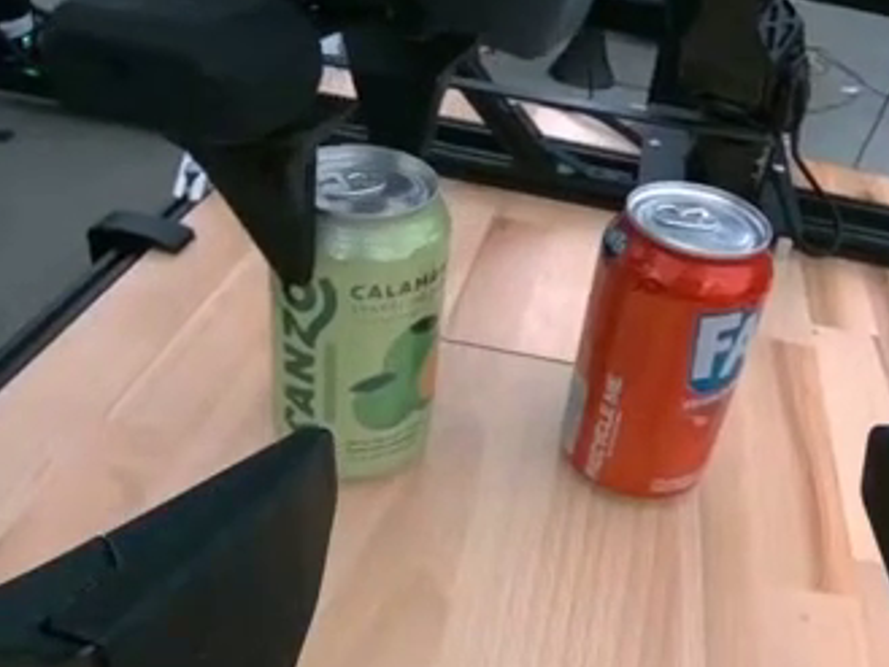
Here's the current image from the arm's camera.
- Which image half, left or right, should the arm drop a lid in so it is on the other side from the orange-red can seen at 671,344?
- Left
- If you walked around to the far side and faced the camera, would the orange-red can seen at 671,344 be on your right or left relative to the green can seen at 358,330?
- Left
